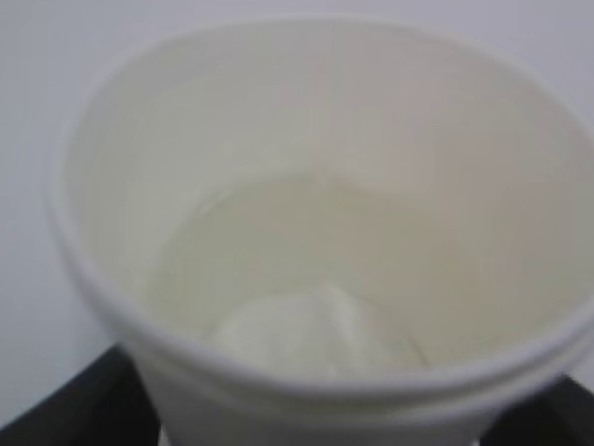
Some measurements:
1. Compared to the point at (84, 443), how much farther from the lens is the point at (446, 25)? (Unit: inches) Roughly is fine.
8in
2. How far into the scene is the point at (14, 366), counting from the camera? (Unit: inches) Roughly is fine.
6in
3. What's the distance between the point at (84, 443) and the point at (53, 35)? (Unit: inches) Roughly is fine.
9in
4. Could you estimate how far the point at (567, 13) is from the camera? (Unit: inches) Roughly is fine.
12in
5. I'm checking: the point at (119, 430) further than 6in from the camera? Yes or no?
no
6. Give me the direct distance from the point at (25, 105) to the point at (14, 366). (Unit: inches) Roughly is fine.
5in
